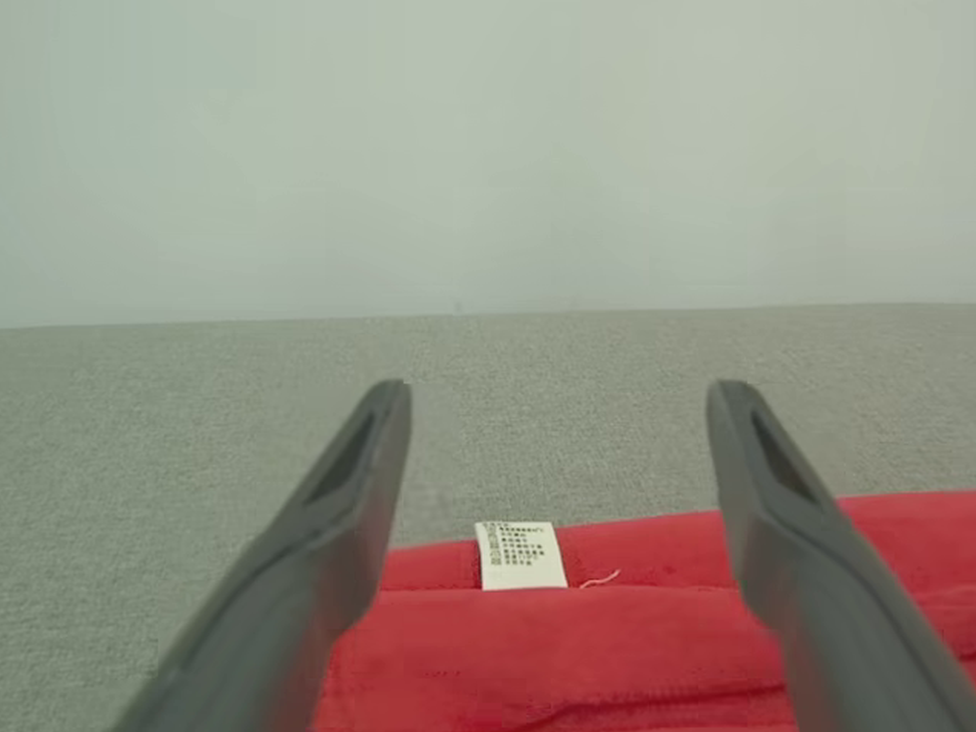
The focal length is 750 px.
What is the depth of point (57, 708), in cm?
20.2
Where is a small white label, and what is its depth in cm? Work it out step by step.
Location: (513, 544)
Edge pixels: (480, 556), (558, 553)
Size in pixels = sqrt((558 - 480)**2 + (556 - 553)**2) = 78 px
Real size ~ 2.4 cm
Distance from the camera = focal length * real size / size in pixels = 750 * 2.4 / 78 = 23.1 cm
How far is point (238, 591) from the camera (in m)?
0.07
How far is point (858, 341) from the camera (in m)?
0.44
